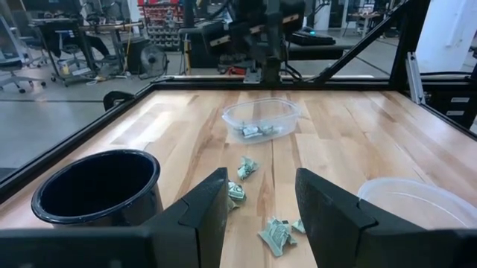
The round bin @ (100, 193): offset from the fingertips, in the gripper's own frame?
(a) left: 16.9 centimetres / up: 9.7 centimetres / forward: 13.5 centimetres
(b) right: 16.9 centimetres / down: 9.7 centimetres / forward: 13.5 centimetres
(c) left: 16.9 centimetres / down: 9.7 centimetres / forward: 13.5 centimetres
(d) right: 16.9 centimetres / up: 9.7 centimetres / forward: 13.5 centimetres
c
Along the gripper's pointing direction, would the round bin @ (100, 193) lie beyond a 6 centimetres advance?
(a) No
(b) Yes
b
